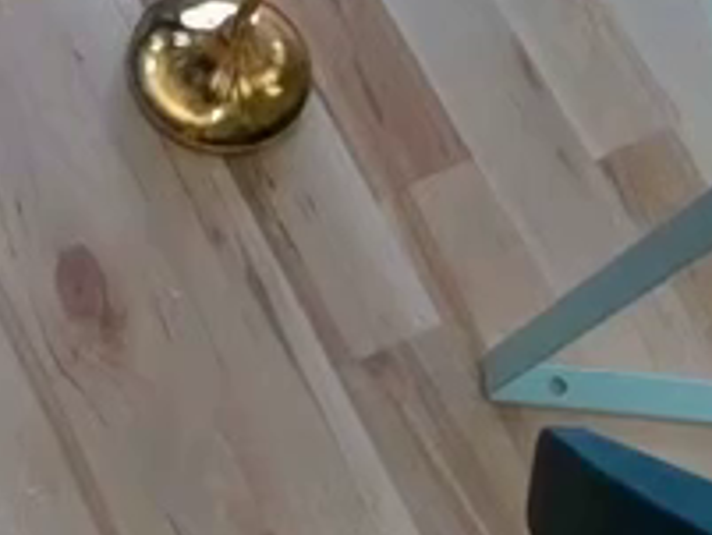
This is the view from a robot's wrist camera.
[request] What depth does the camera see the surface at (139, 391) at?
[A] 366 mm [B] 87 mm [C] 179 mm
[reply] [A]
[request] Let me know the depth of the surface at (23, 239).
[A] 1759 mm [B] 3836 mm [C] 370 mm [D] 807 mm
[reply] [C]
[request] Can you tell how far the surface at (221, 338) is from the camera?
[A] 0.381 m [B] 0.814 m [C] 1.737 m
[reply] [A]
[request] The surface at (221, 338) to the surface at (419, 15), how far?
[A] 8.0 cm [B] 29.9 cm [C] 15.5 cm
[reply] [C]
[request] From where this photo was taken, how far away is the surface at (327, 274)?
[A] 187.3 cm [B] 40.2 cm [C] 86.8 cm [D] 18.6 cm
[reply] [B]
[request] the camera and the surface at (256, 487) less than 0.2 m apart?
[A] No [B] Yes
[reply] [A]
